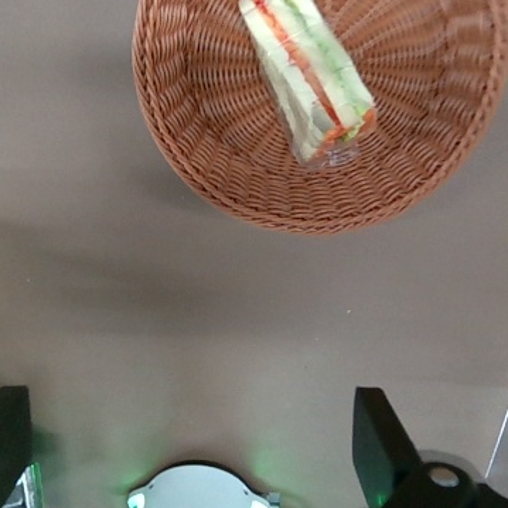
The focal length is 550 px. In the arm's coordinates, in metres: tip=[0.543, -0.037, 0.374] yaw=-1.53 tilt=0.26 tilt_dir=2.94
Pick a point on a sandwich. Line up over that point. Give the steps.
Sandwich: pixel (326, 105)
Spot straight below the gripper: (246, 115)
Gap right in the picture ≈ 0.059 m
Gap up in the picture ≈ 0.033 m
Picture right, in the arm's axes = (cos(yaw), sin(yaw)) = (cos(-1.53), sin(-1.53)) = (0.041, -0.999)
Picture up, in the arm's axes = (-sin(yaw), cos(yaw)) = (0.999, 0.041)
Move = gap right × picture right + gap up × picture up = 0.059 × (0.041, -0.999) + 0.033 × (0.999, 0.041) = (0.035, -0.058) m
New position = tip + move = (0.543, -0.037) + (0.035, -0.058) = (0.578, -0.095) m
Length of the move = √(0.035² + (-0.058)²) = 0.068 m
Lined up before moving (within 0.02 m)? 0.068 ≥ 0.02, so no
